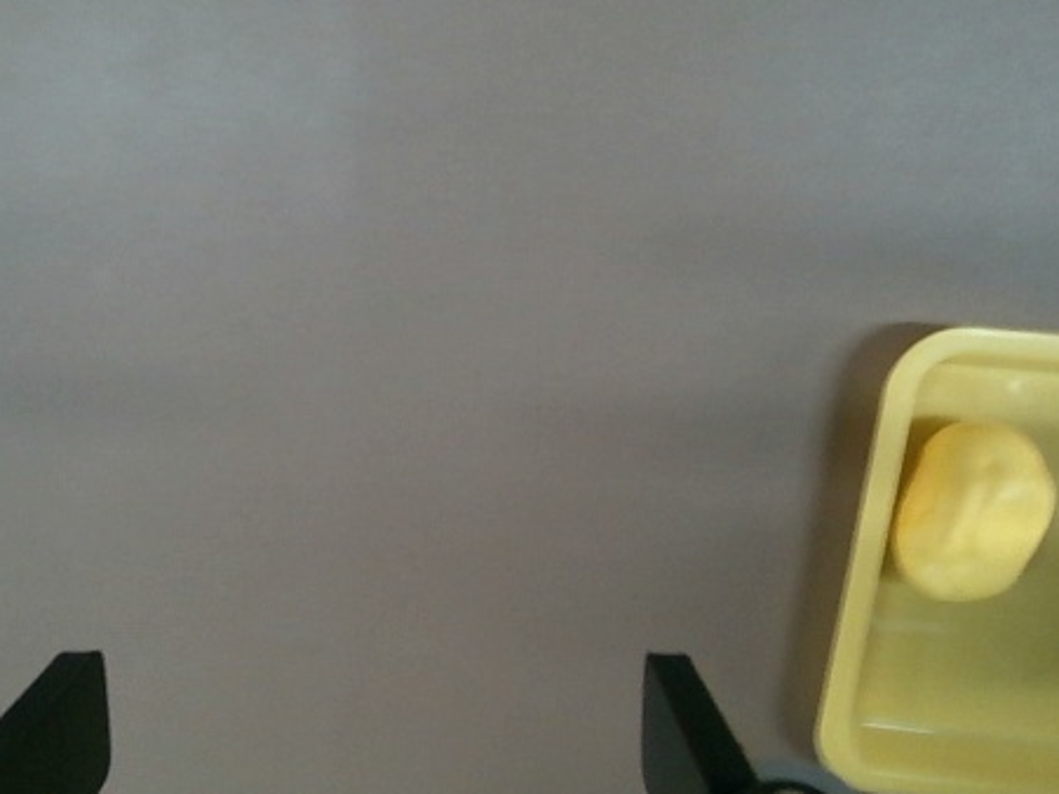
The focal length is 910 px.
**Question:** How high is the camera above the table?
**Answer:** It's 0.48m up.

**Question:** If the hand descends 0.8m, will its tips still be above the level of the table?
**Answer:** Nope

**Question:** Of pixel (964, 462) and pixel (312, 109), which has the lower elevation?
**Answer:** Pixel (312, 109) is lower.

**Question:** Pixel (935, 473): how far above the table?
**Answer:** It's 0.02m up.

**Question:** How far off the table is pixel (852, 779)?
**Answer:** Its height is 0.02m.

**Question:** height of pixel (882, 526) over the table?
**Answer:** Its height is 0.02m.

